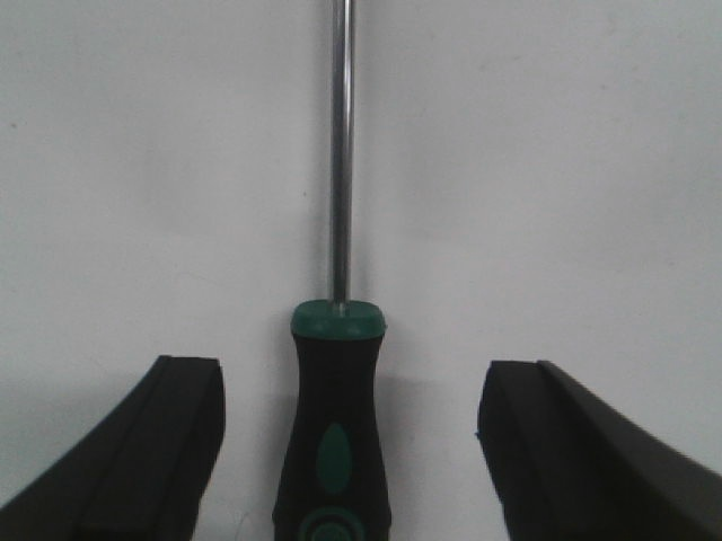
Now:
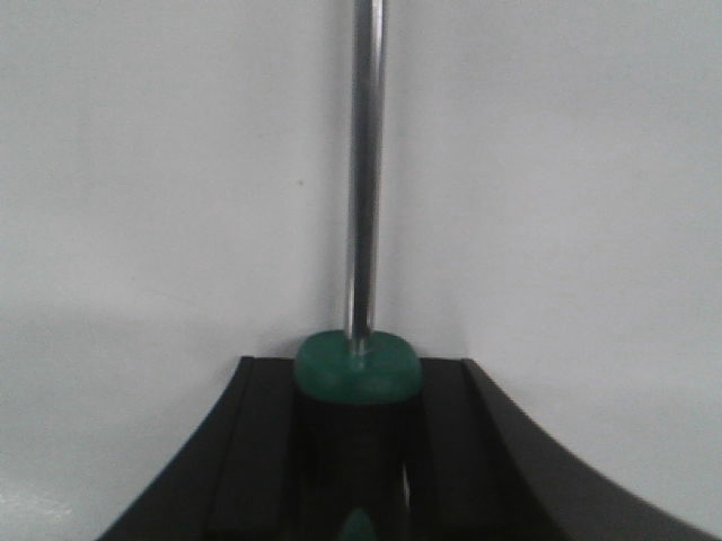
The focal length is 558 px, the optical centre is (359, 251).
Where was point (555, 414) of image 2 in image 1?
[480, 378]
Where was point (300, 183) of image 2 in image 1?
[291, 200]
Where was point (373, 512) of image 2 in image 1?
[340, 432]
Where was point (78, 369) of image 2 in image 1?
[116, 342]
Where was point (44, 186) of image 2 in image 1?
[103, 200]
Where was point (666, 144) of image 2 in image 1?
[547, 178]
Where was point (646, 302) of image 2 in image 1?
[542, 292]
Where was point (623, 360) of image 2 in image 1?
[527, 336]
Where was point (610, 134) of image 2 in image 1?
[509, 170]
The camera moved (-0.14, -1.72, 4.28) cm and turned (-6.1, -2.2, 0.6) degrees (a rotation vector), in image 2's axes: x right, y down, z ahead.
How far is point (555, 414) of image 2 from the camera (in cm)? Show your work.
Match in image 1: (480, 378)
Lens distortion: small
Corrected for the turn = (480, 378) rotated by (6.1, 2.2, -0.6) degrees = (501, 316)
Parallax in y = 316 - 414 = -98 px
Pixels from centre = 316 - 251 = 65 px
Depth = (focal length × move down - pixels from centre × move ahead) / parallax = (558 × (-1.72) - 65 × 4.28) / (-98) = (-959.76 - 278.2) / (-98) = -1237.96 / (-98) = 12.6 cm
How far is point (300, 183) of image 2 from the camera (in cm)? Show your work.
Match in image 1: (291, 200)
Lens distortion: small
Corrected for the turn = (291, 200) rotated by (6.1, 2.2, -0.6) degrees = (311, 140)
Parallax in y = 140 - 183 = -43 px
Pixels from centre = 140 - 251 = -111 px
Depth = (focal length × move down - pixels from centre × move ahead) / parallax = (558 × (-1.72) - (-111) × 4.28) / (-43) = (-959.76 - (-475.08)) / (-43) = -484.68 / (-43) = 11.3 cm
